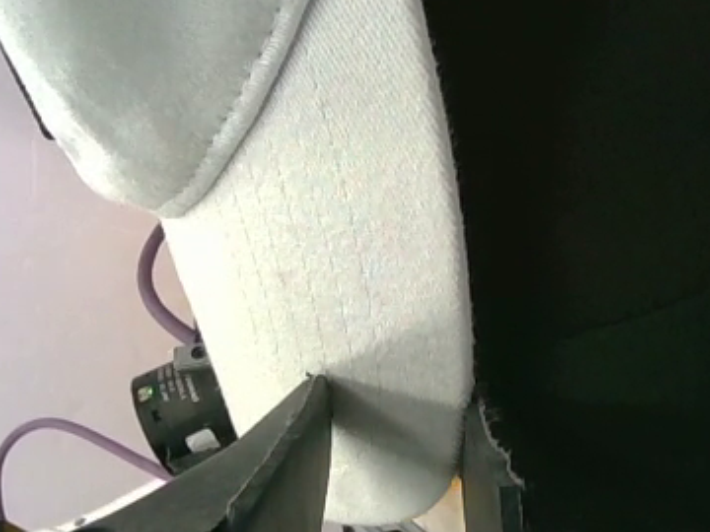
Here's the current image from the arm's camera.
Is the spot at pixel (350, 473) located more distant from the camera compared to the spot at pixel (30, 278)? Write 1 for yes and 0 for no.
0
Is the spot at pixel (217, 20) located more distant from the camera compared to the spot at pixel (267, 316)? Write 1 for yes and 0 for no.
0
What distance separates the spot at pixel (316, 170) from the camera? In millimetres, please. No need to be exact. Digits only.
136
What's the range from the camera to the spot at pixel (204, 93)? In millimetres, please. No need to be exact. Digits only.
133
Give an estimate of the distance between the spot at pixel (194, 201) and the spot at pixel (217, 20). In millimetres, please. No need to be exact. Digits only.
35
Check whether the distance from the camera to the spot at pixel (194, 201) is below 100 mm. Write 1 for yes and 0 for no.
0
Next, the distance between the spot at pixel (204, 93) and the spot at pixel (30, 278). In millimetres, please. No need to be exact. Digits only.
796
I'm wondering how far the spot at pixel (267, 316) is from the spot at pixel (350, 473). In millimetres, please. No need to be exact. Digits only.
40
